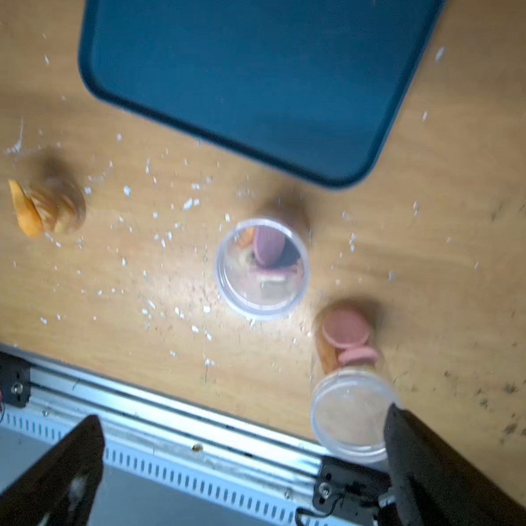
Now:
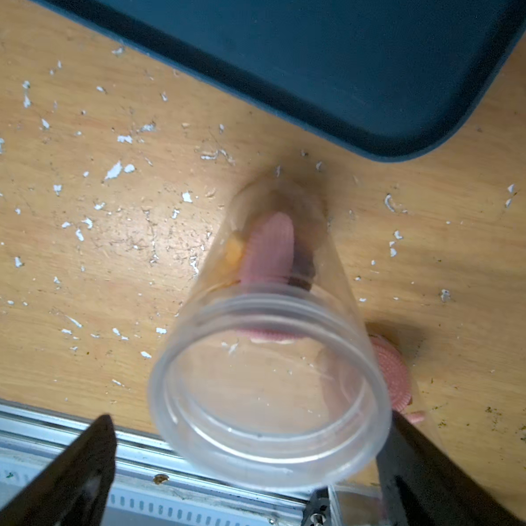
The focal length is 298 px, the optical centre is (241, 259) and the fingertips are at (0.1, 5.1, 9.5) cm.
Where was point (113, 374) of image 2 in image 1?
[171, 346]
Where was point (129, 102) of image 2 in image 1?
[199, 167]
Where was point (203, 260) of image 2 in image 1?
[233, 256]
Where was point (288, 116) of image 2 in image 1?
[280, 170]
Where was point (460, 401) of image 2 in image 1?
[422, 366]
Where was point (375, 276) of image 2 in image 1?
[344, 264]
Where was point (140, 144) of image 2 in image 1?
[203, 189]
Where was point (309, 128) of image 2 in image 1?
[293, 175]
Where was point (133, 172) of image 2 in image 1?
[198, 204]
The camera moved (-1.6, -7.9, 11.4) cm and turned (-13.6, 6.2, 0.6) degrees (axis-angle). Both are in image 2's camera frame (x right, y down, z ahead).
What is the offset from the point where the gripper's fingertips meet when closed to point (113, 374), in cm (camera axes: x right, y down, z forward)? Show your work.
In image 1: (171, 346)
Lens distortion: small
Without the rotation = (171, 346) rotated by (13.6, -6.2, -0.6) degrees = (140, 275)
Disparity in y = 275 − 374 = -99 px
Pixels from centre = 275 − 259 = 16 px
Depth = (focal length × move down − pixels from centre × move ahead) ÷ disparity = (298 × (-7.9) − 16 × 11.4) ÷ (-99) = (-2354.2 − 182.4) ÷ (-99) = -2536.6 ÷ (-99) = 25.6 cm
Right of the camera ≈ -11.1 cm
Down from the camera ≈ 9.2 cm
Offset = (right, down, depth) − fingertips = (-11.1, 9.2, 25.6) − (0.1, 5.1, 9.5) = (-11.2, 4.1, 16.1) cm
Between the fingers? no
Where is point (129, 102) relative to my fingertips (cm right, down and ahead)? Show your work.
In image 1: (199, 167)
Lens distortion: small
Without the rotation = (199, 167) rotated by (13.6, -6.2, -0.6) degrees = (157, 79)
Disparity in x = 157 − 129 = 28 px
Pixels from centre = 157 − 241 = -84 px
Depth = (focal length × move right − pixels from centre × move ahead) ÷ disparity = (298 × (-1.6) − (-84) × 11.4) ÷ 28 = (-476.8 − (-957.6)) ÷ 28 = 480.8 ÷ 28 = 17.2 cm
Right of the camera ≈ -6.5 cm
Down from the camera ≈ -8.5 cm
Offset = (right, down, depth) − fingertips = (-6.5, -8.5, 17.2) − (0.1, 5.1, 9.5) = (-6.6, -13.6, 7.7) cm
Between the fingers? no
